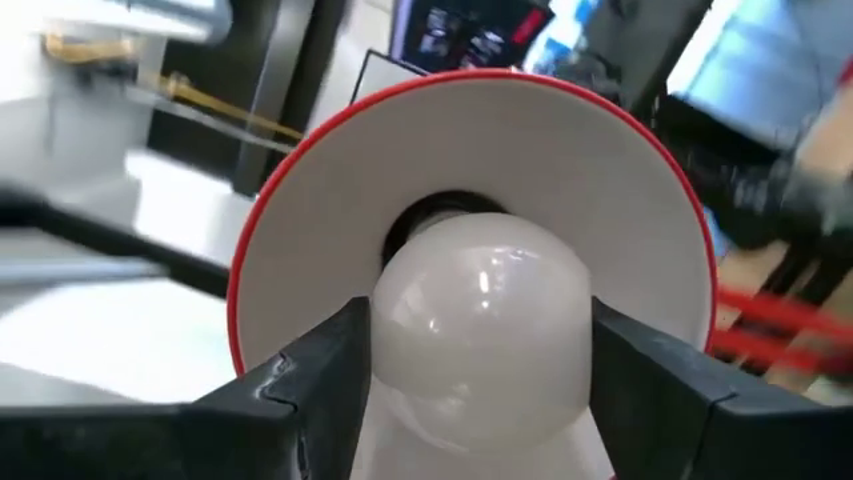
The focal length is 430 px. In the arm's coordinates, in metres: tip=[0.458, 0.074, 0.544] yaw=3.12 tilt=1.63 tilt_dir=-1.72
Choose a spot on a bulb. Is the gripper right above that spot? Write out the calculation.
Bulb: pixel (481, 302)
Going straight down, the gripper lands at: (477, 314)
Error right in the picture ≈ 0.006 m
Error up in the picture ≈ -0.013 m (measured in the arm's xy plane; from this camera angle, the point appears above the landing spot)
Picture right, in the arm's axes = (cos(yaw), sin(yaw)) = (cos(3.12), sin(3.12)) = (-1.000, 0.022)
Picture up, in the arm's axes = (-sin(yaw), cos(yaw)) = (-0.022, -1.000)
Move = error right · picture right + error up · picture up = 0.006 · (-1.000, 0.022) + (-0.013) · (-0.022, -1.000) = (-0.006, 0.013) m
Goal = tip + move = (0.458, 0.074) + (-0.006, 0.013) = (0.452, 0.087) m
Distance to move = √((-0.006)² + 0.013²) = 0.014 m
Lined up (within 0.02 m)? 0.014 < 0.02, so yes
